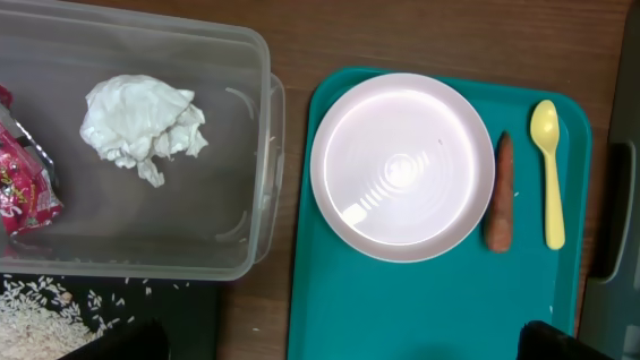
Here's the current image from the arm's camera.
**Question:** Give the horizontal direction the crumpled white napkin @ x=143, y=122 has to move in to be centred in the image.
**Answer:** right

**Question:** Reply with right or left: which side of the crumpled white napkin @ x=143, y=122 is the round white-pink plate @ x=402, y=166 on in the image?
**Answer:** right

